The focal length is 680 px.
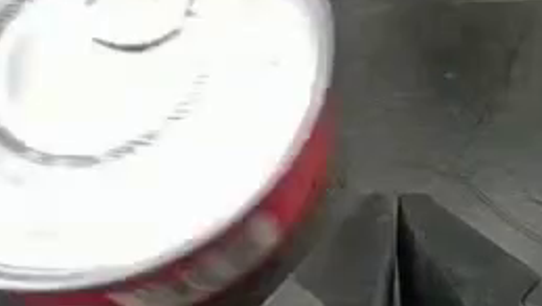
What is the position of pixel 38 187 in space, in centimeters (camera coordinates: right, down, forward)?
(-3.6, 0.5, 10.9)

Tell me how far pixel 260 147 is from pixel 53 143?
0.034 meters

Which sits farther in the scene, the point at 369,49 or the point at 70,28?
the point at 369,49

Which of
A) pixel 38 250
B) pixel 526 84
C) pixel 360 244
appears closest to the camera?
pixel 360 244

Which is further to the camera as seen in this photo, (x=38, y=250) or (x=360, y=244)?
(x=38, y=250)

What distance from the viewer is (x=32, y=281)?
0.103 m

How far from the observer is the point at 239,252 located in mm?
116

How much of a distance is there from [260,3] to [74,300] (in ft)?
0.194

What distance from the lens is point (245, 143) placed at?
10.9 centimetres

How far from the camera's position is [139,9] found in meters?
0.121

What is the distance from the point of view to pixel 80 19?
4.78 inches

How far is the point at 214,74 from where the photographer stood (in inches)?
4.48

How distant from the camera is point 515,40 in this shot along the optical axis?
0.483 feet

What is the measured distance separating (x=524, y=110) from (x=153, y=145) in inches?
3.09

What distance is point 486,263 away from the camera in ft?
0.257

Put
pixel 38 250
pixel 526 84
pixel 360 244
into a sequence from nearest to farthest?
pixel 360 244 → pixel 38 250 → pixel 526 84

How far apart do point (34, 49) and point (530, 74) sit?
100 millimetres

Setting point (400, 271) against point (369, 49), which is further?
point (369, 49)

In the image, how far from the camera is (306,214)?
135 millimetres

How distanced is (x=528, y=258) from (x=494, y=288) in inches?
2.43

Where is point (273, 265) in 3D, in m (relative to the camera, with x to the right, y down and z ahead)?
(0.001, 0.021, 0.133)

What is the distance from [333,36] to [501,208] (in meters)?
0.053

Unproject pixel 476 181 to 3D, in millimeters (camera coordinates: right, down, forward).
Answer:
(42, 6, 135)
